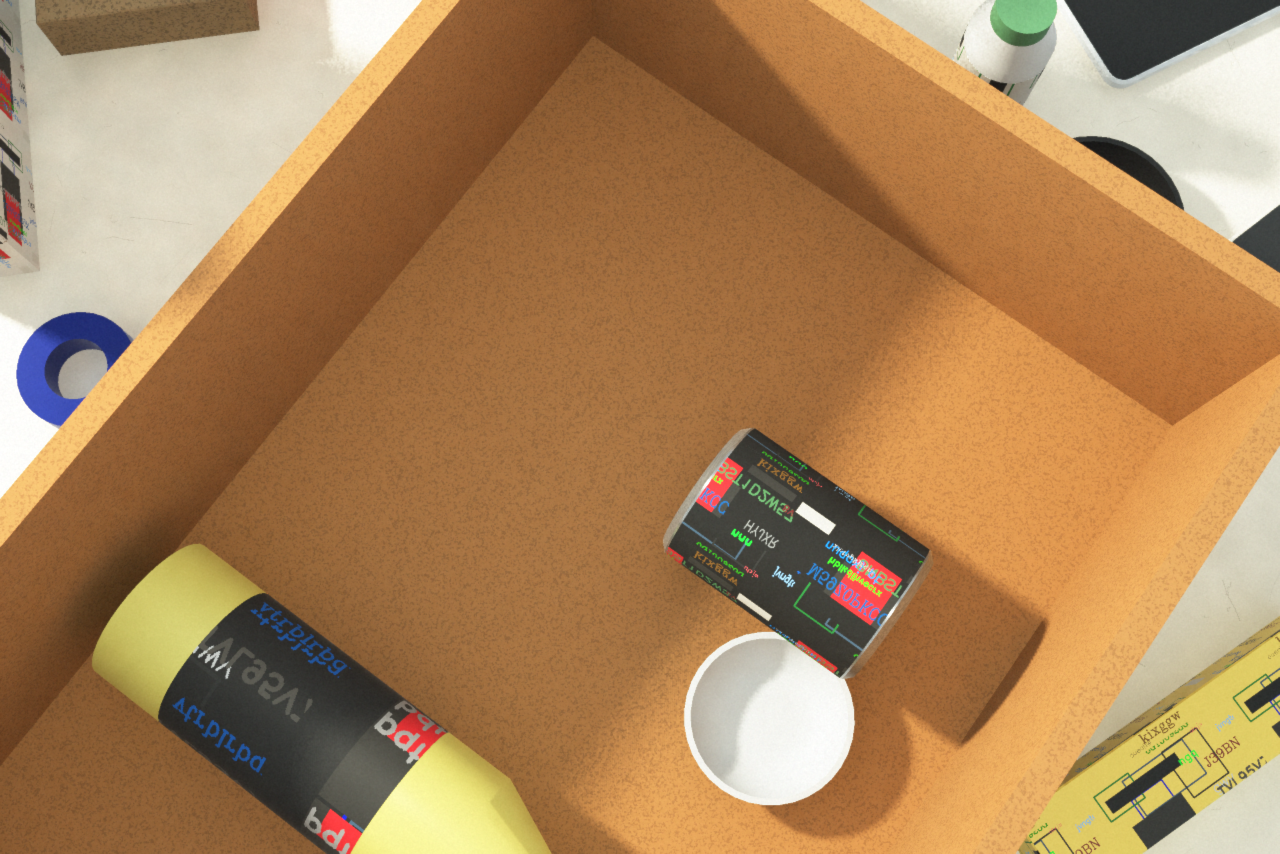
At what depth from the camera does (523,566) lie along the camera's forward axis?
760mm

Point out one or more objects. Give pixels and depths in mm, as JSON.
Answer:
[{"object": "bottle", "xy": [1009, 44], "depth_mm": 744}]

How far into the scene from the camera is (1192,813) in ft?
2.291

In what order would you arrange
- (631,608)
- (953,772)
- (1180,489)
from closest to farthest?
(1180,489), (953,772), (631,608)

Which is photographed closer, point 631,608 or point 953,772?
point 953,772

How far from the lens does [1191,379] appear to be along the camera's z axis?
72.1 cm

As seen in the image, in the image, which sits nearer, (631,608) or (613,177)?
(631,608)

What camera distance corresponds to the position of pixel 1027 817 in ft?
1.871

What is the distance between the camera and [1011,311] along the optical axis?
785 mm

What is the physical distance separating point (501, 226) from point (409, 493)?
152 mm

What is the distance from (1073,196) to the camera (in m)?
0.647

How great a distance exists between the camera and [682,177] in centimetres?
80.9

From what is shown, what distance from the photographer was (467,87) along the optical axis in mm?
717

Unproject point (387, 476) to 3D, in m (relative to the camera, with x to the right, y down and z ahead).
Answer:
(-0.129, 0.025, 0.770)

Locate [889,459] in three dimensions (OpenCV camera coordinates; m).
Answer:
(0.128, 0.017, 0.773)

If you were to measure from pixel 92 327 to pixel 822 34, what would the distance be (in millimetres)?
396

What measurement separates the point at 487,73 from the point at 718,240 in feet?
0.506

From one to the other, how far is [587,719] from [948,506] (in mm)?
212
